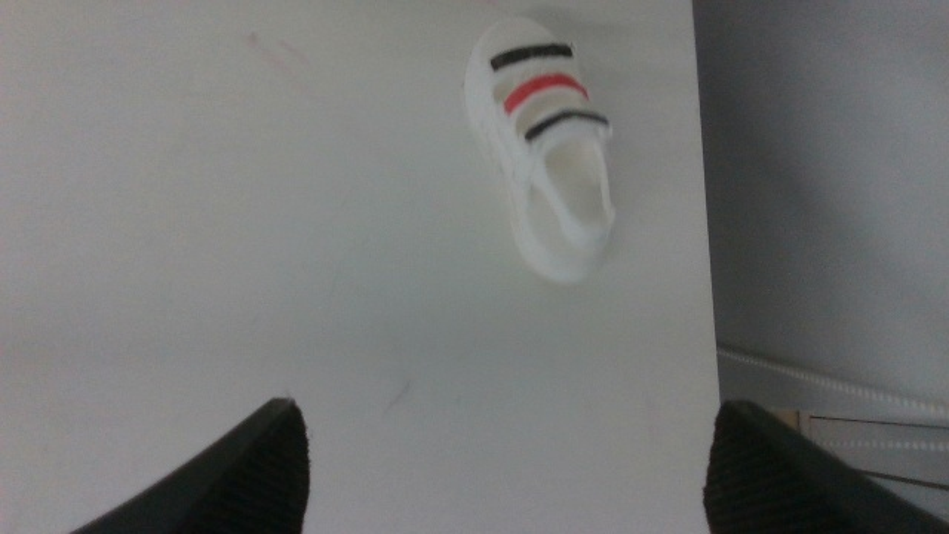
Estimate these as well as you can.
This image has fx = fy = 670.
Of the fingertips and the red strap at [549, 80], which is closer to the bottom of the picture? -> the fingertips
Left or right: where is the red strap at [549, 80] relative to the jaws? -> right
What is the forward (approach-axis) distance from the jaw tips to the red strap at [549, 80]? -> about 0.208 metres
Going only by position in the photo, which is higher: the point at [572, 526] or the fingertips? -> the fingertips
